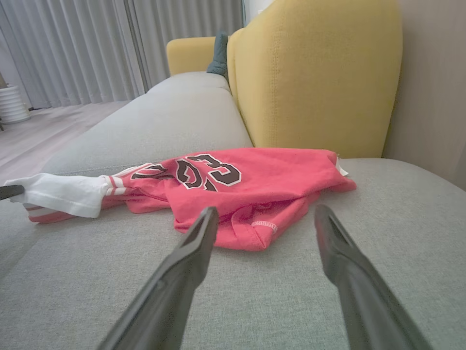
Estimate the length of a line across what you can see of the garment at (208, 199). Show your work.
Actual size ≈ 37.1 cm
Edge pixels: (11, 199), (316, 199)
Size in pixels = 316 − 11 = 305 px
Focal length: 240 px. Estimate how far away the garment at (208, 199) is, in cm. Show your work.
Distance = focal length × actual size / size in pixels = 240 × 37.1 / 305 = 29.2 cm
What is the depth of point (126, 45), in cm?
301.4
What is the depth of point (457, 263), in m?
0.228
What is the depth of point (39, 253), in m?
0.249
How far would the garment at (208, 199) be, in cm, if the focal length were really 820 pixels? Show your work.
Distance = focal length × actual size / size in pixels = 820 × 37.1 / 305 = 99.7 cm
